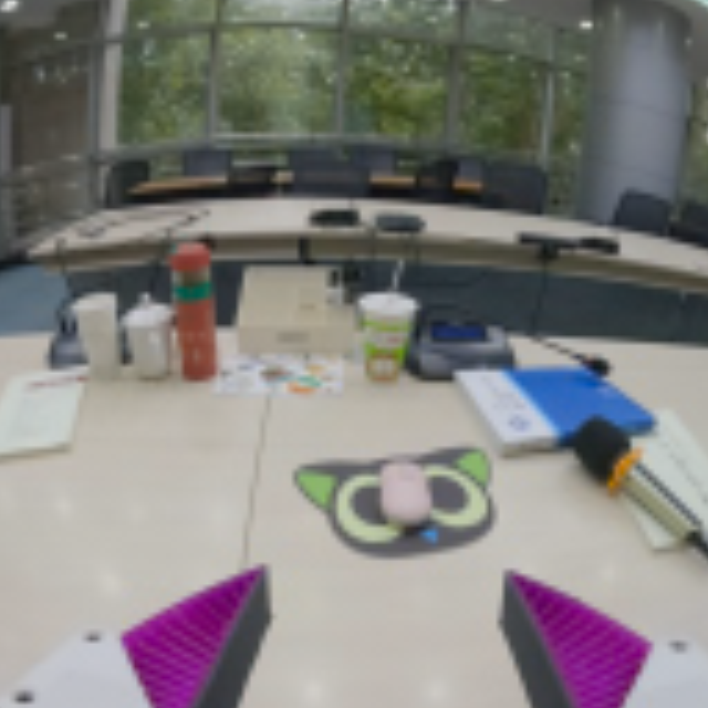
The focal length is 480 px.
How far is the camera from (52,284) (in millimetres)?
3692

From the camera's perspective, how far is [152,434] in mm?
648

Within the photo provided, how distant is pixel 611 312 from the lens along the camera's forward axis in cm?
258.2

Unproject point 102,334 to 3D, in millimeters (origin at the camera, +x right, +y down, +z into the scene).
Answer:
(-426, -41, 740)

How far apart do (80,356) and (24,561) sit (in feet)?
1.591

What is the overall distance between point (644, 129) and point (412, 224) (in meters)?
3.041

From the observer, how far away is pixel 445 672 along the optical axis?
1.142 feet

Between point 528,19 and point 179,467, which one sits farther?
point 528,19

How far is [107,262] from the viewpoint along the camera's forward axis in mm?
1831

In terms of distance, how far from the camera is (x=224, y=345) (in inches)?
35.69

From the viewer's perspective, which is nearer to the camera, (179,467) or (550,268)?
(179,467)

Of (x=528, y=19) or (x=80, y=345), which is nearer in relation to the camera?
(x=80, y=345)

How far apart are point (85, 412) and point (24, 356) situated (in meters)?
0.330

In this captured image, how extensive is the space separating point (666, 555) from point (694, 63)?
259.47 inches

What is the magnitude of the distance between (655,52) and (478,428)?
14.402 feet

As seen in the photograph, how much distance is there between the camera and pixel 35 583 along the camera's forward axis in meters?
0.389

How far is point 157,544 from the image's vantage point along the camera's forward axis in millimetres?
466

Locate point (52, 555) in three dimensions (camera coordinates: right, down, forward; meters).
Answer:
(-0.344, 0.214, 0.428)

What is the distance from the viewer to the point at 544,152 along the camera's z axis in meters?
5.381

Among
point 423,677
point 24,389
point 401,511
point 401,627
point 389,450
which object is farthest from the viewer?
point 24,389

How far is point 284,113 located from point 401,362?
196.74 inches

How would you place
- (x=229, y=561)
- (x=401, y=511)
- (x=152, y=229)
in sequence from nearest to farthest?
(x=229, y=561), (x=401, y=511), (x=152, y=229)

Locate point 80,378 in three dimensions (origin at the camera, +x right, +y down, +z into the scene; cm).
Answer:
(-48.9, 3.4, 76.3)
